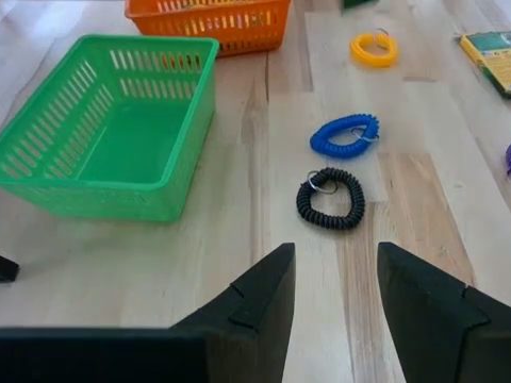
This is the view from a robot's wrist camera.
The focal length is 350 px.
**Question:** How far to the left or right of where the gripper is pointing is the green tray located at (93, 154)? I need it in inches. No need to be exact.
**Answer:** Left by 7 inches

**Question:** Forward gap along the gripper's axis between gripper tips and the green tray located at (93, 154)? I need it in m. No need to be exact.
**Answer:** 0.17 meters

